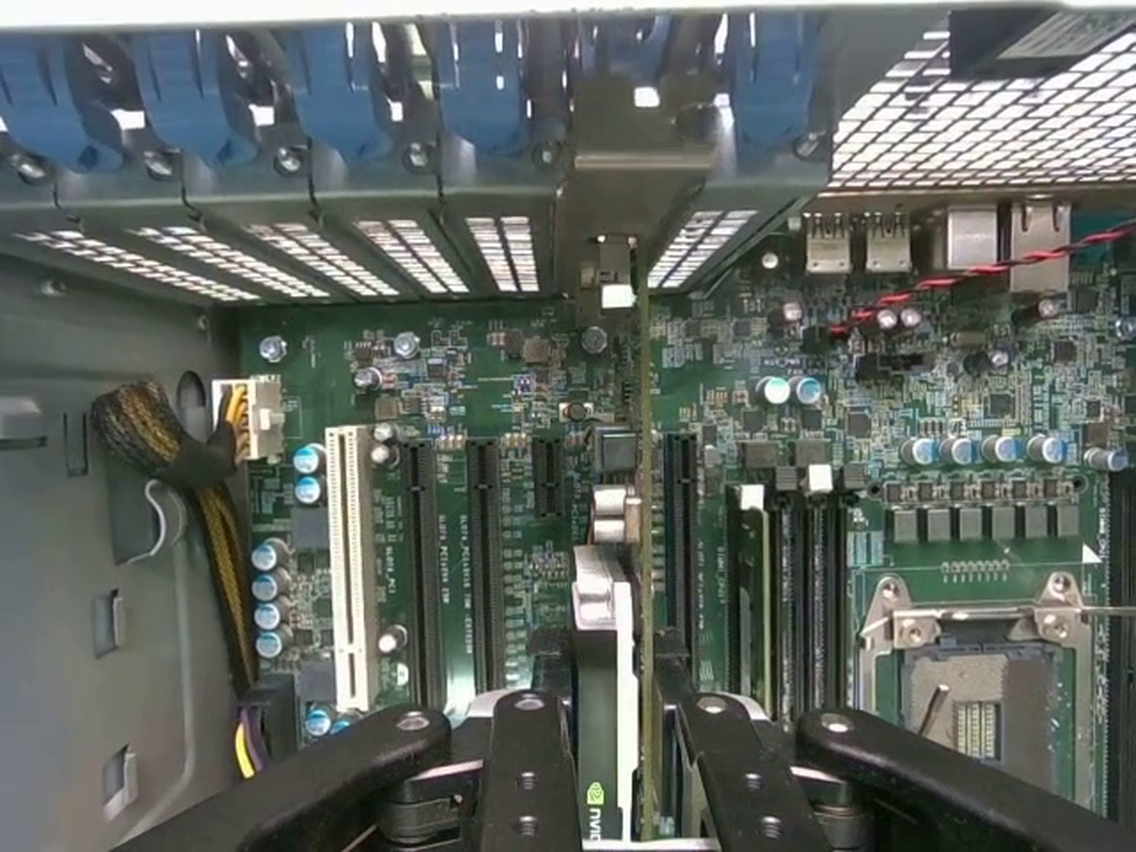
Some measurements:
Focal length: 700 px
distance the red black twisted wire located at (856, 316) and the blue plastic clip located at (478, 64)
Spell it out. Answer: fourteen centimetres
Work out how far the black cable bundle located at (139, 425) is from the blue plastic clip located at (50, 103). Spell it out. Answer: seven centimetres
